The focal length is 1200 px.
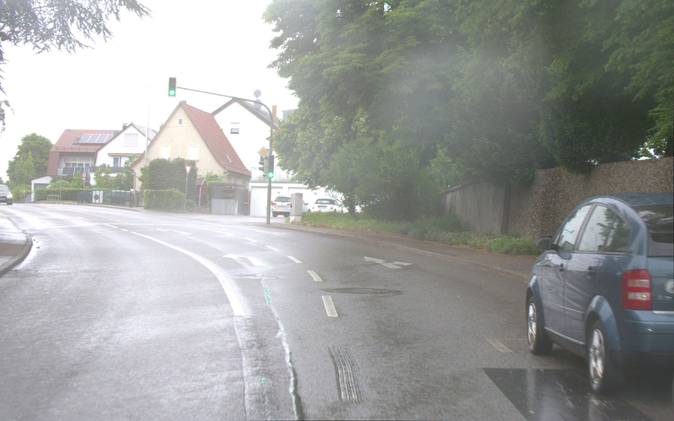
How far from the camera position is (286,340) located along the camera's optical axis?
12.5 m

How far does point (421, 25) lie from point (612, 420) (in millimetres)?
27520

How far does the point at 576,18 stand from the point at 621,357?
16628 millimetres

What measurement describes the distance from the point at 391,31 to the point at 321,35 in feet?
12.8

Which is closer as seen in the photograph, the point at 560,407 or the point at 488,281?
the point at 560,407

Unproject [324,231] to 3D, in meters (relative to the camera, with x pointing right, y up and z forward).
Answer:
(-0.39, -0.97, 46.82)

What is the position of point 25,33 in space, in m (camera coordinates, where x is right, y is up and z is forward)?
(-8.10, 4.49, 31.53)

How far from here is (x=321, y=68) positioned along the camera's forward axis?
37.8 meters

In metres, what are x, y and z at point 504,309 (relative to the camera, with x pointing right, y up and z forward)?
(2.26, -1.37, 15.98)

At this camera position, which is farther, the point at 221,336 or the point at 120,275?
the point at 120,275

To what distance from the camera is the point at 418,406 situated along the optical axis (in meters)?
8.69

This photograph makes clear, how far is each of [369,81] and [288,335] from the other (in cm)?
2457

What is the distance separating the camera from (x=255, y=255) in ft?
93.5

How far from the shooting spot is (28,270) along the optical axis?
22.2 m

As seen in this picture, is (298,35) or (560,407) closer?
(560,407)

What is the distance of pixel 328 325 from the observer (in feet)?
44.8

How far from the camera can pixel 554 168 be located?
32.5m

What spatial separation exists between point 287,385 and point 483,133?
25.3 metres

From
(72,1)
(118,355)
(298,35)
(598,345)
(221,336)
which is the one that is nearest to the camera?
(598,345)

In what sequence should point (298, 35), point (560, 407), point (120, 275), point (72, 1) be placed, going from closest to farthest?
point (560, 407), point (120, 275), point (72, 1), point (298, 35)

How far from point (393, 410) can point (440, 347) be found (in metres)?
3.47

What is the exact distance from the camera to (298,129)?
6275cm

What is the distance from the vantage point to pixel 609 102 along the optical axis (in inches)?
1021
